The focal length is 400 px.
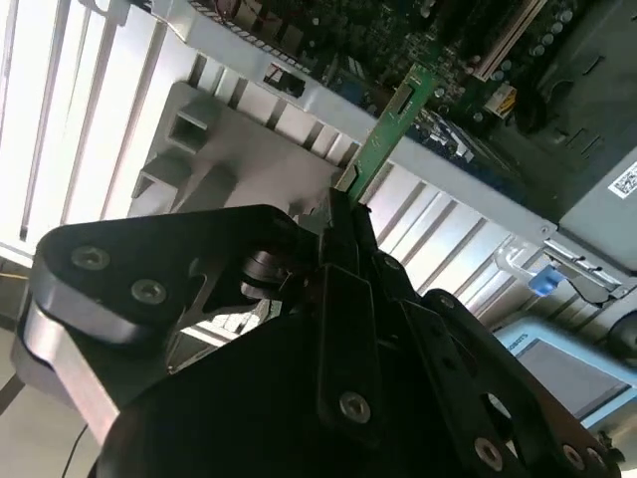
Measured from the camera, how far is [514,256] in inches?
10.68

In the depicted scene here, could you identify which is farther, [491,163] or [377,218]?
[377,218]

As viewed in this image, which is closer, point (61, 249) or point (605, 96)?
point (61, 249)

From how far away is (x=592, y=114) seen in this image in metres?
0.244

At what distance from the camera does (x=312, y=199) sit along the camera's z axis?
405mm

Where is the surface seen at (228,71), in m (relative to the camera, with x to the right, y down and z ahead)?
(-0.079, -0.147, 0.351)

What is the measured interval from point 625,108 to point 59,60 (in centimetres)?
43.9

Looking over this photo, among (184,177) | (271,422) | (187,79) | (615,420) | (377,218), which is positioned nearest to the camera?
(271,422)

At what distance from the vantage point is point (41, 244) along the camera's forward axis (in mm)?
72

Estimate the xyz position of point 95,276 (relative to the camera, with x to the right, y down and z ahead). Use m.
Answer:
(-0.041, 0.007, 0.072)

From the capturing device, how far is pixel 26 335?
0.257 ft

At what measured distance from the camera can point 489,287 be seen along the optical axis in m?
0.454

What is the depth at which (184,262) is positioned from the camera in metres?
0.086

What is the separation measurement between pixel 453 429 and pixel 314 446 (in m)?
0.025

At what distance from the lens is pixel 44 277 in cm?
7.0

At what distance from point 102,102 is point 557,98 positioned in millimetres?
390

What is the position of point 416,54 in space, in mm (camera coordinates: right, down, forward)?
(81, -148, 319)

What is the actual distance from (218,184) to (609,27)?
1.077 ft

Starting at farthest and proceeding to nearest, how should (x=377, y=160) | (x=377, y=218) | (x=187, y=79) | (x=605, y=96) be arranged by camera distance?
(x=377, y=218) > (x=187, y=79) > (x=605, y=96) > (x=377, y=160)

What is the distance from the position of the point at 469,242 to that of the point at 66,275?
1.354 feet

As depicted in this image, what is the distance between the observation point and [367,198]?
40.7 centimetres

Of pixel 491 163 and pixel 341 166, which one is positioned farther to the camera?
pixel 341 166

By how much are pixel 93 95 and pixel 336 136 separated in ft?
0.766
